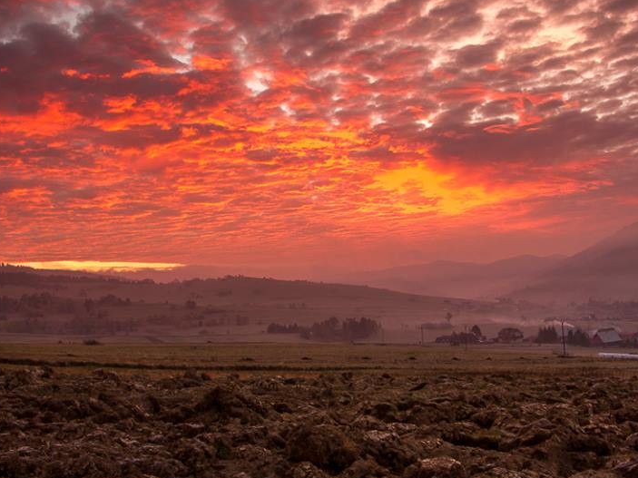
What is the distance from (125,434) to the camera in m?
19.3

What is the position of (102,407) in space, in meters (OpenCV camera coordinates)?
(-8.12, 6.36, 22.61)

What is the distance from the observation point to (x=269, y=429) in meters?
20.4

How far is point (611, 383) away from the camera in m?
44.8

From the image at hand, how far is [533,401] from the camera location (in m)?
31.9

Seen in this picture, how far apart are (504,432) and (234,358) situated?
2447 inches

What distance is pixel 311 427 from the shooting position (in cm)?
1788

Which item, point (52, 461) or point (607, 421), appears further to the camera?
point (607, 421)

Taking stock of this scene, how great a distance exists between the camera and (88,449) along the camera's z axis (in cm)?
1640

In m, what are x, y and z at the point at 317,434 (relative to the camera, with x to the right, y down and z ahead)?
(-0.04, 5.80, 17.51)

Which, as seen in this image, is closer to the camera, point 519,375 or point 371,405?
point 371,405

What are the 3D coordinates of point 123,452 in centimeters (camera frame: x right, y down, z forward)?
(-539, 593, 1665)

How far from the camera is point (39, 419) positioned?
20.9 meters

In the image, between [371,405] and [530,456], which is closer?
[530,456]

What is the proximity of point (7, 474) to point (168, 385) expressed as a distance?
1815 centimetres

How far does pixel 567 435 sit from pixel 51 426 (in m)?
17.5

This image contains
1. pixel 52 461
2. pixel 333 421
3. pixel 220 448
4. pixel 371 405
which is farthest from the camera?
pixel 371 405

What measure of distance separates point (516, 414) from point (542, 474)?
29.6 feet

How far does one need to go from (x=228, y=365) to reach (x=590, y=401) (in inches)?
1639

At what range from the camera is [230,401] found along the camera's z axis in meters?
23.3

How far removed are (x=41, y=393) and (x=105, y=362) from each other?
36.6 metres

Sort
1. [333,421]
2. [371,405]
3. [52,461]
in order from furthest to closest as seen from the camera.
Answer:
[371,405]
[333,421]
[52,461]

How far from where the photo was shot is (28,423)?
20.2 meters
